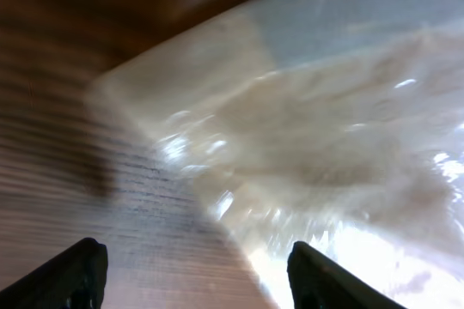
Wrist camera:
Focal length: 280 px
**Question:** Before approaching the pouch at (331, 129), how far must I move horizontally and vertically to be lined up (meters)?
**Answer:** right by 0.048m, up by 0.038m

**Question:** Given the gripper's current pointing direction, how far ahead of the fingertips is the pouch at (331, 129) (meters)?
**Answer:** roughly 0.019m

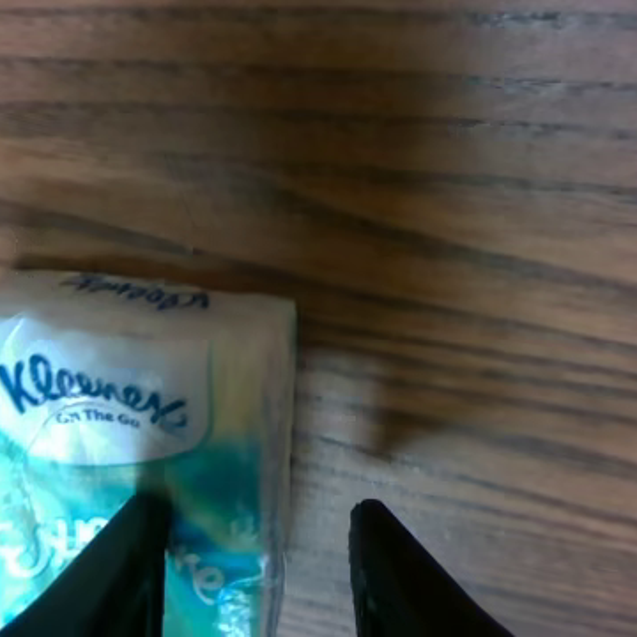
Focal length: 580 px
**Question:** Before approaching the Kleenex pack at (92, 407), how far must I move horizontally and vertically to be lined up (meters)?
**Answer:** left by 0.026m, up by 0.024m

